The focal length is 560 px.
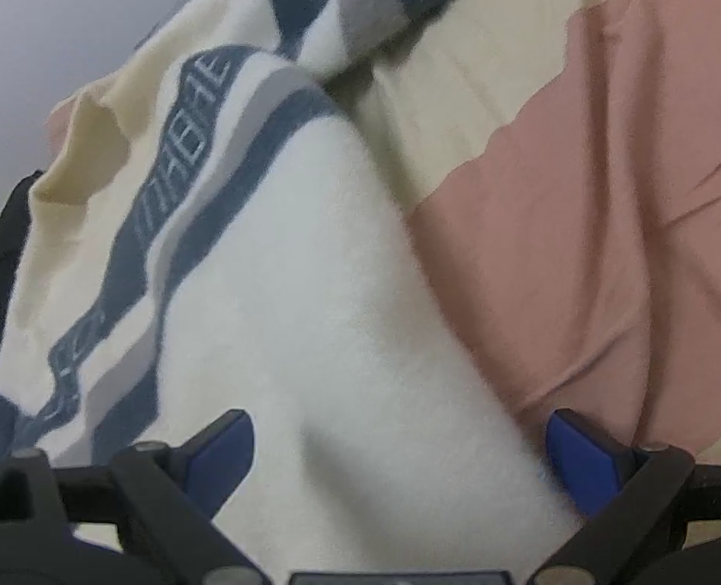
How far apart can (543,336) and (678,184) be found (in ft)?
0.22

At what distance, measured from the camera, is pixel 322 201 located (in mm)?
204

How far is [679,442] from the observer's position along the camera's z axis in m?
0.12

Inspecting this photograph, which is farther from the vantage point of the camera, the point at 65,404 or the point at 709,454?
the point at 65,404

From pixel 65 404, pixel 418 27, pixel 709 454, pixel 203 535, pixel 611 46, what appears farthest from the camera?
pixel 65 404

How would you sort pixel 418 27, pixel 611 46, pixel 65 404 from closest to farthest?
pixel 611 46 → pixel 418 27 → pixel 65 404

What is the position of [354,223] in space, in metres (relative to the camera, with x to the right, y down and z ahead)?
(-0.002, -0.023, 0.190)

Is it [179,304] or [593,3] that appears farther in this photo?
[179,304]

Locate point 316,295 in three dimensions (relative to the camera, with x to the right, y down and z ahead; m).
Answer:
(-0.014, 0.001, 0.184)

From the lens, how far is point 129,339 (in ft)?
1.09

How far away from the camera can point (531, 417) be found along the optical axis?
0.15 metres

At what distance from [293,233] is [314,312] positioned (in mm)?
38

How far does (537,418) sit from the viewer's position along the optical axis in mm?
147

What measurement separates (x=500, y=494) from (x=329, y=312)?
0.08 metres

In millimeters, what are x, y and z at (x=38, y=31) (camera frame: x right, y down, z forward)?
(-1009, -791, 1420)

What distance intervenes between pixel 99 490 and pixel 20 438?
42.5cm

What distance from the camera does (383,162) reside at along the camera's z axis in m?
0.25

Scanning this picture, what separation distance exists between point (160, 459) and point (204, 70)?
0.29 meters

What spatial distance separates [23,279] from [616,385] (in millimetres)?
585

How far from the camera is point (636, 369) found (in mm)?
126

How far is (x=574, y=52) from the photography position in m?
0.19

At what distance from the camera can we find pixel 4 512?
0.236 ft

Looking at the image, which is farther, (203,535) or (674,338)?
(674,338)
